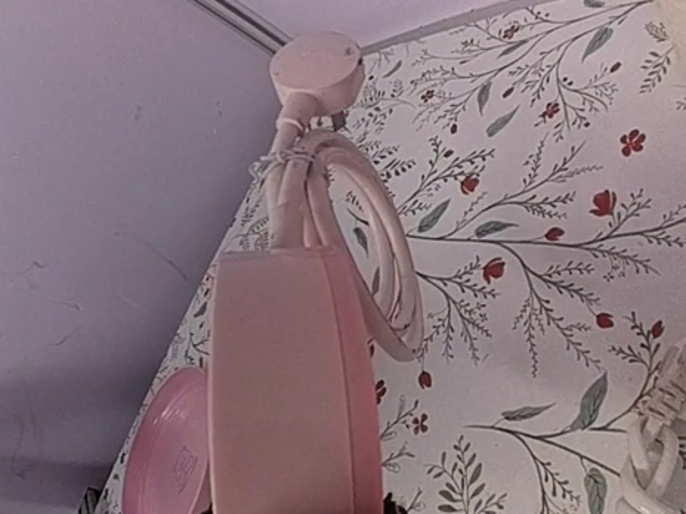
lens-to-point <664, 449> distance - 6.1 inches
camera depth of point <185, 494> - 16.4 inches
point <185, 494> to point <147, 247> straight line - 14.2 inches
